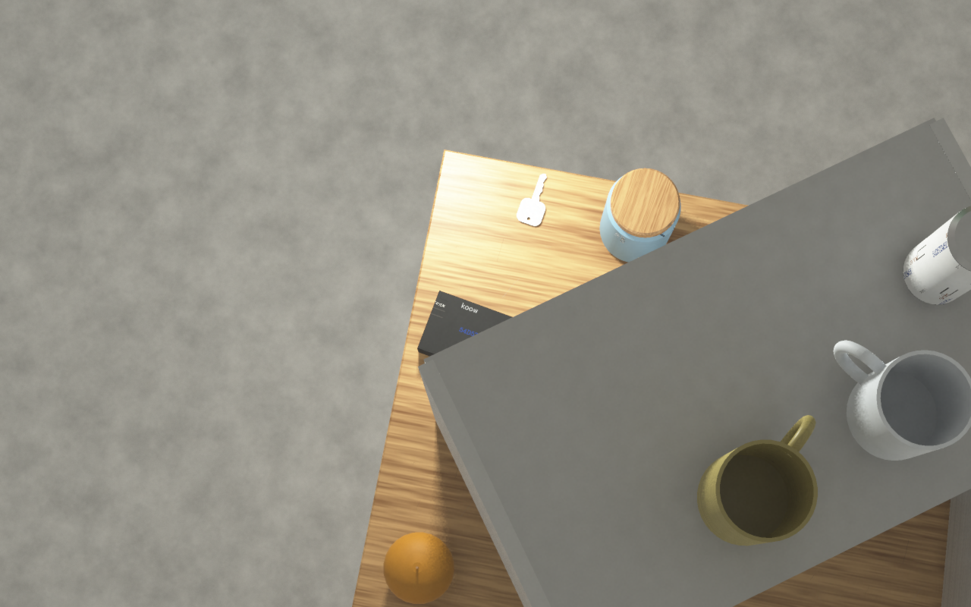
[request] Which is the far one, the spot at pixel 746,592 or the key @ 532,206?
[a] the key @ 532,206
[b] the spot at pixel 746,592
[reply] a
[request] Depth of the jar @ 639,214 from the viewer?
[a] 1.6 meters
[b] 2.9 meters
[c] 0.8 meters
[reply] a
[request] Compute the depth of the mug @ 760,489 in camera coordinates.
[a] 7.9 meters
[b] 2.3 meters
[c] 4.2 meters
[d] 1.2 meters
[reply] d
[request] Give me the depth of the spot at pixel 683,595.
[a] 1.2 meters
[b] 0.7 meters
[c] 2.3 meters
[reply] a
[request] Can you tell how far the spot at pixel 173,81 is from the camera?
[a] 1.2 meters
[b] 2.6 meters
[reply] b
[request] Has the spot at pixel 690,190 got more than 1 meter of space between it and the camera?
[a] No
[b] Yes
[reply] b
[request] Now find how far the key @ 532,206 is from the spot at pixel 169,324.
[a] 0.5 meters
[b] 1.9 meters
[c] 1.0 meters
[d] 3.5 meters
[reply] c
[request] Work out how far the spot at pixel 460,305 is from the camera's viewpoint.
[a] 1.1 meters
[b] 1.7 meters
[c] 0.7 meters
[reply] b
